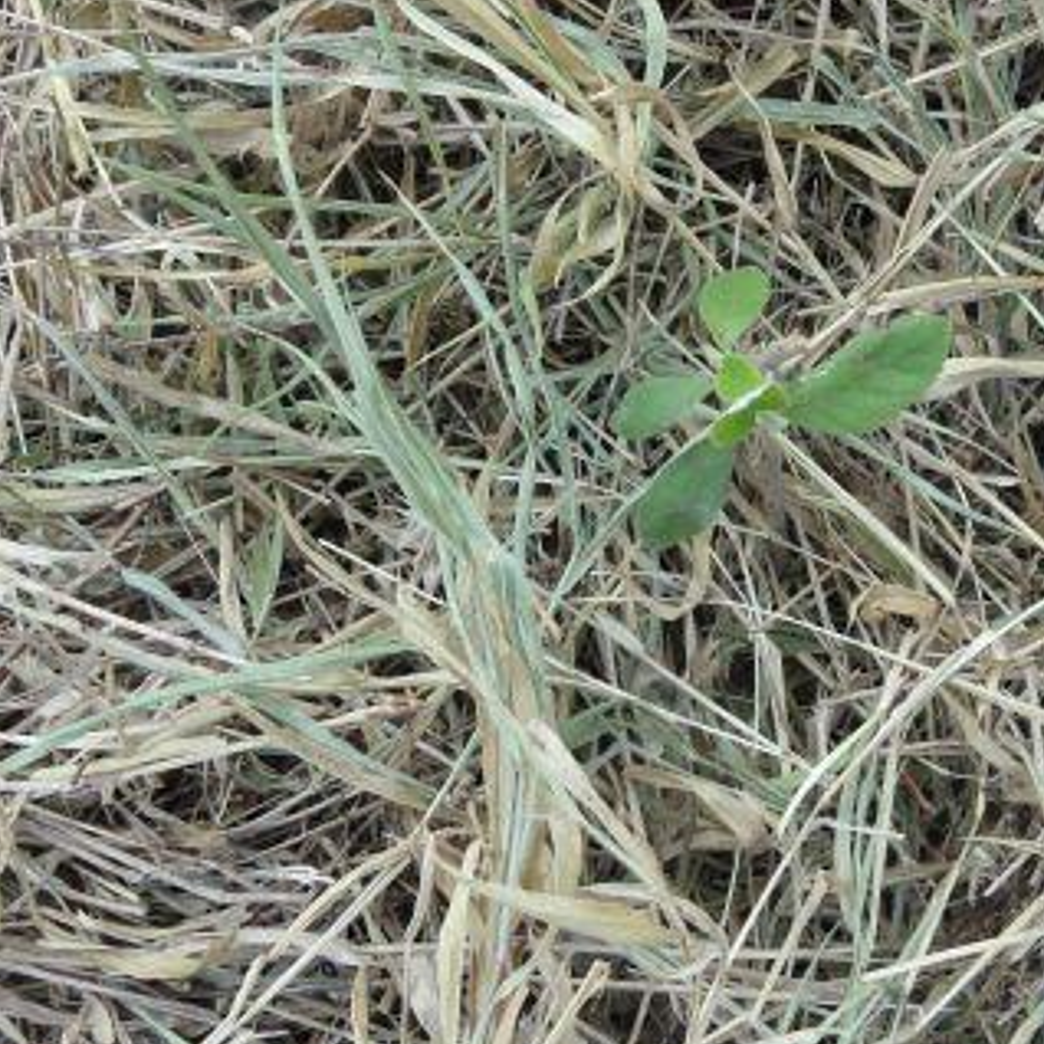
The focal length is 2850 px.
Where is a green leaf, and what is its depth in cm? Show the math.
Pixel: (871, 379)
Edge pixels: (792, 421), (950, 329)
Span in the image = √((950 − 792)² + (421 − 329)²) = 183 px
Physical span ≈ 3.7 cm
Distance from the camera = focal length × physical span ÷ span in the image = 2850 × 3.7 ÷ 183 = 57.6 cm
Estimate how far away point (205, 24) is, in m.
0.632
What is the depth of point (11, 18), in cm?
62.9
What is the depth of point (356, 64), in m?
0.621
